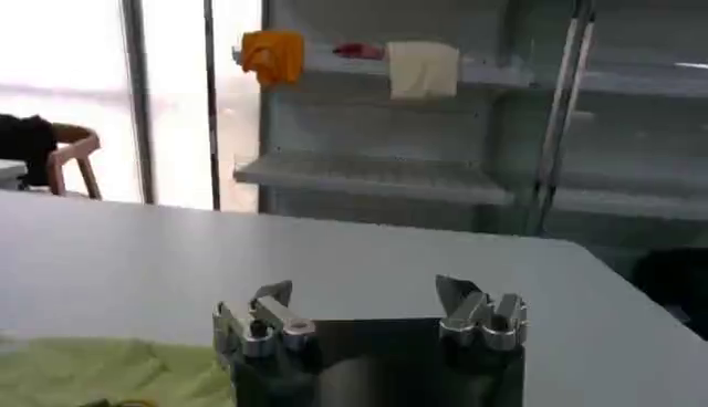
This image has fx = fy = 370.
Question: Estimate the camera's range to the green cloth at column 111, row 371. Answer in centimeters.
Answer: 29 cm

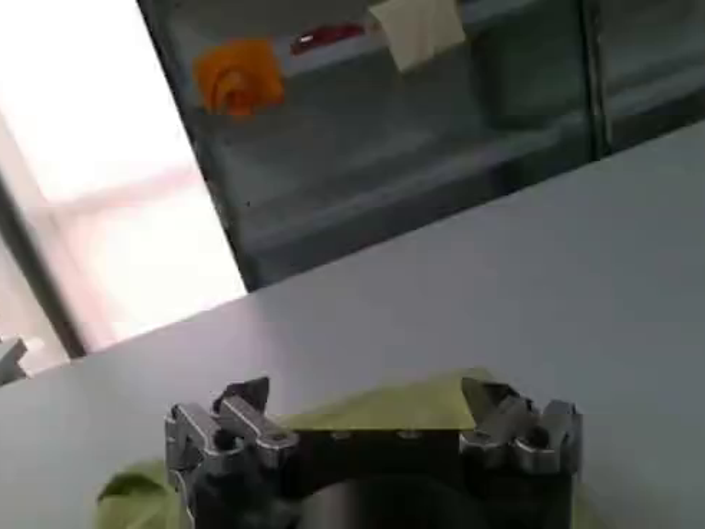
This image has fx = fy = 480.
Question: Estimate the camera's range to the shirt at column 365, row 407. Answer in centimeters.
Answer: 33 cm

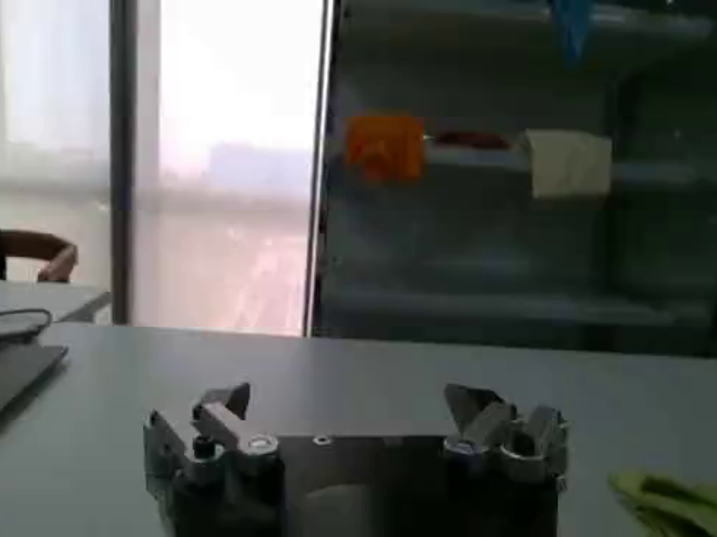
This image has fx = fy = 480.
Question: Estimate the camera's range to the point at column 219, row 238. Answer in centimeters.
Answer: 171 cm

